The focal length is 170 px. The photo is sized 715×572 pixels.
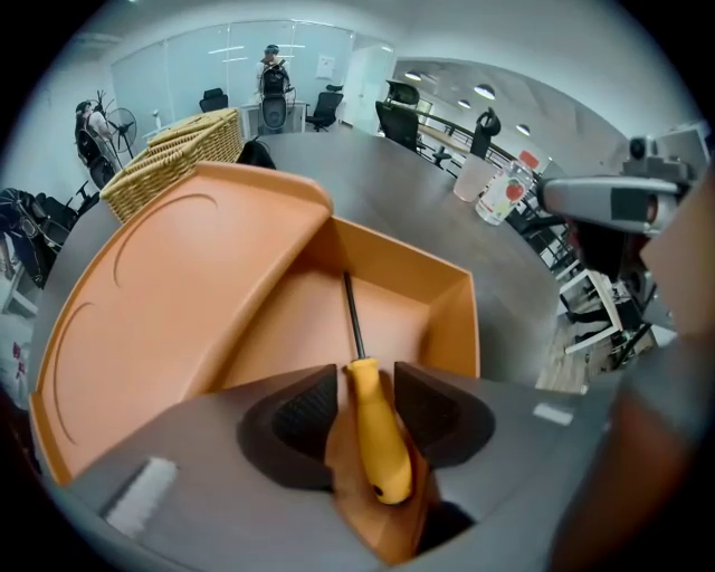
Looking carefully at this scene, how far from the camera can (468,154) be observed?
28.3 centimetres

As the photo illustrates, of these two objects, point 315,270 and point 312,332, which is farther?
point 315,270

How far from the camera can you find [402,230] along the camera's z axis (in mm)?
217

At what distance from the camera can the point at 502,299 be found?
0.614ft

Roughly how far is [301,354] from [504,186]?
16.56 inches

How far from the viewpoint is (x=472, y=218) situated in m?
0.293

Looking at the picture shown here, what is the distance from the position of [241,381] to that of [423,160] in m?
0.665

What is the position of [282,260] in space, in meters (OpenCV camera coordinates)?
(-0.037, -0.011, 0.074)

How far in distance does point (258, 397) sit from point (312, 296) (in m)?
0.090

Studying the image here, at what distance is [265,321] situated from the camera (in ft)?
0.366

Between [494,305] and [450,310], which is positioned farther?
[494,305]

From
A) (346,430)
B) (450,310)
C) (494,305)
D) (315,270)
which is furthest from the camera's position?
(494,305)

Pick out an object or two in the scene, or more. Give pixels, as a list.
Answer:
- yellow-handled screwdriver (379, 442)

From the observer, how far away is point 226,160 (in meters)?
0.186

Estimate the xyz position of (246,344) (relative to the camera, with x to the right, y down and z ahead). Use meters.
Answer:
(-0.081, 0.043, 0.100)

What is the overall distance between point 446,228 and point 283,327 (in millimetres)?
263

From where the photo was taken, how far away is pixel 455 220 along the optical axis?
26.7 centimetres

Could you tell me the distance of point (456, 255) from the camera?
213 mm
